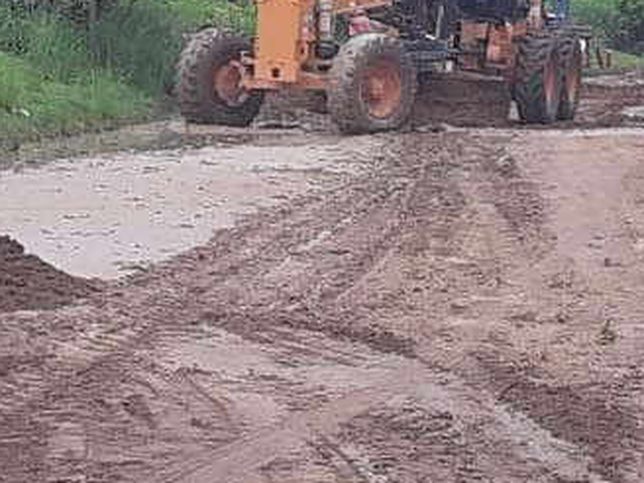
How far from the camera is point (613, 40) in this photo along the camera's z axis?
198 feet

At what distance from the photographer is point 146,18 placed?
3048 cm

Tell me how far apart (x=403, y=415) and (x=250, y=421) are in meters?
0.63

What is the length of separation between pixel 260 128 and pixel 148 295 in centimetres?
1457

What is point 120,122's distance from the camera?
2580cm

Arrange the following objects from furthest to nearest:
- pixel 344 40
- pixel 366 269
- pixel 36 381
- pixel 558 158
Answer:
pixel 344 40, pixel 558 158, pixel 366 269, pixel 36 381

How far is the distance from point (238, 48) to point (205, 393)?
679 inches

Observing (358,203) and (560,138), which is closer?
(358,203)

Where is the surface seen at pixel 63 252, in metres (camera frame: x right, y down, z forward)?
(-1.52, 0.06, 13.63)

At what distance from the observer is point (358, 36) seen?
25334 mm

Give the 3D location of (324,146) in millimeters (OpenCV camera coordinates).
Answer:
(29, -965, 23483)

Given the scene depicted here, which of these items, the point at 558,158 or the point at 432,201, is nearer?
the point at 432,201

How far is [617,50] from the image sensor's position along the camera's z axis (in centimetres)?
5965

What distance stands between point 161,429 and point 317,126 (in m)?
18.7

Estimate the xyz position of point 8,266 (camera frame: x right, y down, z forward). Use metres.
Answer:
(-1.64, 0.13, 12.14)

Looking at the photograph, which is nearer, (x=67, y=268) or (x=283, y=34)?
(x=67, y=268)

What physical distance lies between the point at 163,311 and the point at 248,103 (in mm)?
14880

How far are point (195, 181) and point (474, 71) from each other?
30.4 ft

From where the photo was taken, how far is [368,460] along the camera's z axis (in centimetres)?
812

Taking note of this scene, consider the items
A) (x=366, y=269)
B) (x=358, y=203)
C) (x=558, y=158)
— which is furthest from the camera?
(x=558, y=158)

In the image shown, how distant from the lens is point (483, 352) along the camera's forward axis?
10576 mm

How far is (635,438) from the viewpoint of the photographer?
8670 millimetres

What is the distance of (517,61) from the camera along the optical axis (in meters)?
27.1
